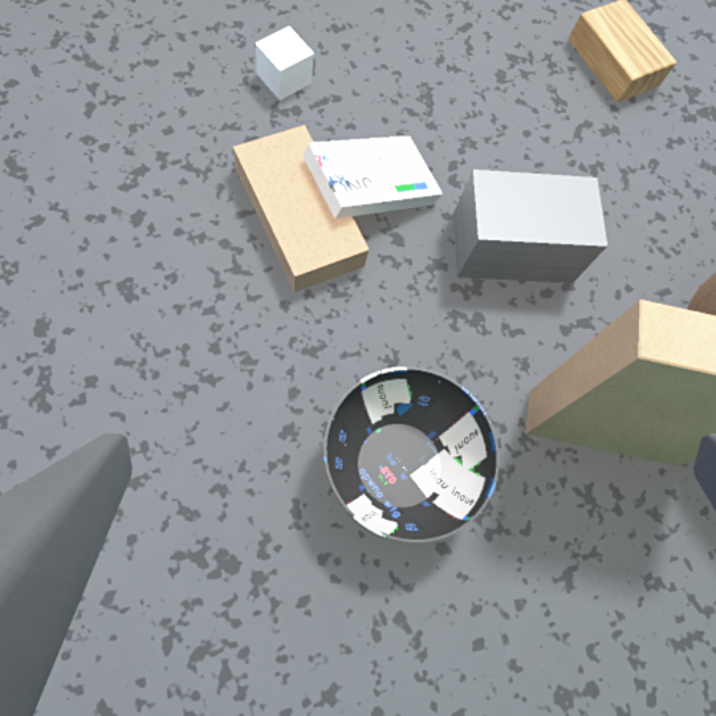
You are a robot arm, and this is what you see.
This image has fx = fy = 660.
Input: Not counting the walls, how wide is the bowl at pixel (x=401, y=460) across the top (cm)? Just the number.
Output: 8
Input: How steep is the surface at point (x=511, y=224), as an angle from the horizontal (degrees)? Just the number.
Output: 0
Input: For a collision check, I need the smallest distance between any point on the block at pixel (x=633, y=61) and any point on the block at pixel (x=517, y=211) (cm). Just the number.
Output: 11
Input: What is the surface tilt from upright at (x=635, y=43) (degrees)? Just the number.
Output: 90
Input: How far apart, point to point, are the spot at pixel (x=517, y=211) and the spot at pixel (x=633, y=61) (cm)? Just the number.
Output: 17
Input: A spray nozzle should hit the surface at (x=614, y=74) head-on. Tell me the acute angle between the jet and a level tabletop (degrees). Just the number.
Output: 0
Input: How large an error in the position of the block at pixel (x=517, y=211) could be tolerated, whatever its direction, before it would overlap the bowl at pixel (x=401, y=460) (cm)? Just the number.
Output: 8
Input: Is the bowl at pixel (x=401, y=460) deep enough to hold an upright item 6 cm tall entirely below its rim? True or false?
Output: false
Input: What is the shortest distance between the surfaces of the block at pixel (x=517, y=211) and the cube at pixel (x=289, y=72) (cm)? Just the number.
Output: 13
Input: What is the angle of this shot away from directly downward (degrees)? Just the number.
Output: 21
